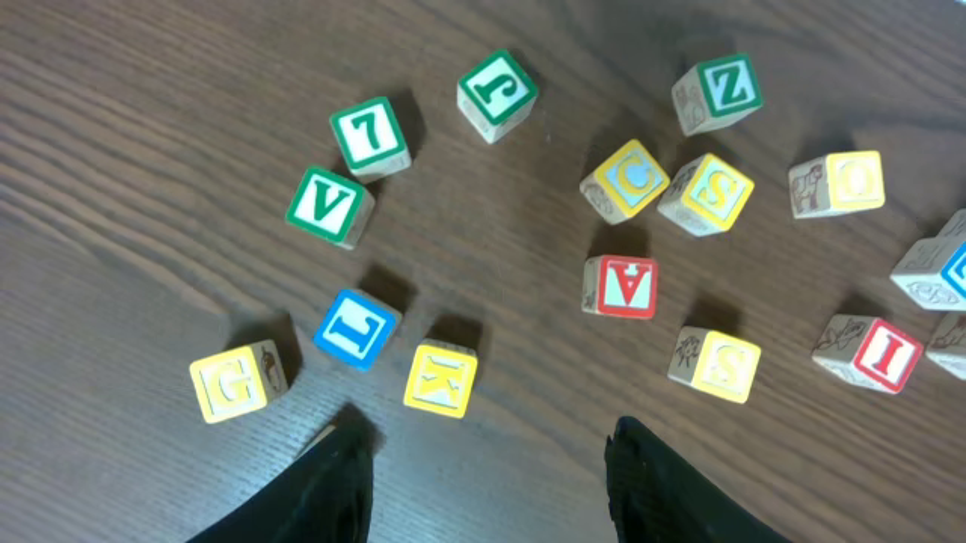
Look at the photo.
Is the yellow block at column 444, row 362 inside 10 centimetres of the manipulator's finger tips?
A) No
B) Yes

A

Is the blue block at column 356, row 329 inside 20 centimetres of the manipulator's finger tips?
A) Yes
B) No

A

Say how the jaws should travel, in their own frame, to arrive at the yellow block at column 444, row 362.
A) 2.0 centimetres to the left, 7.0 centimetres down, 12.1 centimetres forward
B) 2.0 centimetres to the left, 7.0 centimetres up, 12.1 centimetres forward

A

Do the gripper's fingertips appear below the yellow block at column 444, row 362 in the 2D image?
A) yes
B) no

A

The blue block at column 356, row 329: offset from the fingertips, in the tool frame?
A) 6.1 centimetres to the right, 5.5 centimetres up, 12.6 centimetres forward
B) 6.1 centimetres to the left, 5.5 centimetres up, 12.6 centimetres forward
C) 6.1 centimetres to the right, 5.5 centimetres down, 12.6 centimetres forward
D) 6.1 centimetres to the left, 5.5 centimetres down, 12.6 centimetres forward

D

